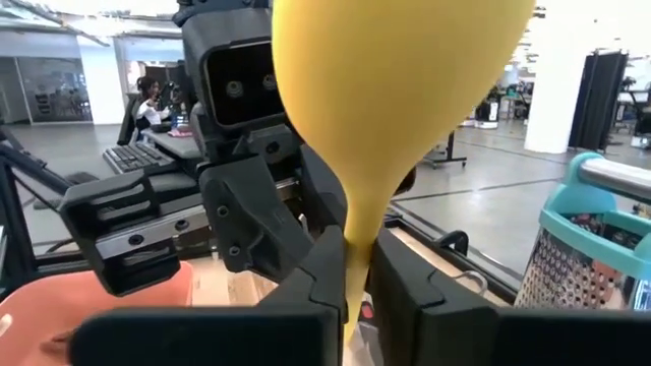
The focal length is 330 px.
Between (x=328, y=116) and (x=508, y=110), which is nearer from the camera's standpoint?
(x=328, y=116)

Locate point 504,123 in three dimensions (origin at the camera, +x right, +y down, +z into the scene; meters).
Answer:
(3.095, -1.065, 5.721)

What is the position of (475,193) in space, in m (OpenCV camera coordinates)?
(1.664, 0.101, 3.671)

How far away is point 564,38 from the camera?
4.610 meters

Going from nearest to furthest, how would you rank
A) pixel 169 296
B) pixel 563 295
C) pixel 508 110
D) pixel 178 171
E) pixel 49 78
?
pixel 563 295 → pixel 169 296 → pixel 178 171 → pixel 49 78 → pixel 508 110

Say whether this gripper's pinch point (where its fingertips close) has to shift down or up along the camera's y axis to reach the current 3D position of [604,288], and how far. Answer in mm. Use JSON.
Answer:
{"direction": "down", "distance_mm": 61}

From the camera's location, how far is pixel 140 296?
455 mm

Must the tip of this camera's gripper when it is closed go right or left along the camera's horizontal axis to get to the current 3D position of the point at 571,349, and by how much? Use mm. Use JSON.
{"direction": "right", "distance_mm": 16}

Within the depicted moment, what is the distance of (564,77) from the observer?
472.9 centimetres

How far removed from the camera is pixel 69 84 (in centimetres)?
458.1

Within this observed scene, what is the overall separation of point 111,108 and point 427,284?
5688 millimetres

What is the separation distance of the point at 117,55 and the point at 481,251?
515.5 centimetres

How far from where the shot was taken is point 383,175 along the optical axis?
84mm

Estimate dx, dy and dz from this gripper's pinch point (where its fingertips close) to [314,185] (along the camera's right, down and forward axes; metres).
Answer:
(-0.016, -0.018, 0.041)

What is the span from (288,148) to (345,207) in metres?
0.050

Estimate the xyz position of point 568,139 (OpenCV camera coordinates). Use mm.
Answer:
(3629, -673, 4915)

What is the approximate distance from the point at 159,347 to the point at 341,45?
0.060m

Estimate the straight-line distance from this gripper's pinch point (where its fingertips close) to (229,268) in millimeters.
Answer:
80

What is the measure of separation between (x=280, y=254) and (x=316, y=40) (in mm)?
88

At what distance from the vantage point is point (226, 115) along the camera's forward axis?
16.3cm

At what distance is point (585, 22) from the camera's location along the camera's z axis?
4.444m

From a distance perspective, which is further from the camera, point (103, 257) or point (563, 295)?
point (563, 295)

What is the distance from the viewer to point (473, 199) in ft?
11.456

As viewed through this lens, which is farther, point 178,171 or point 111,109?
point 111,109

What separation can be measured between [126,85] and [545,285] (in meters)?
5.586

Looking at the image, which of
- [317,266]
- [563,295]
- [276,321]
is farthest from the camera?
[563,295]

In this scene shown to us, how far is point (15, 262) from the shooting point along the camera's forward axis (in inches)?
21.17
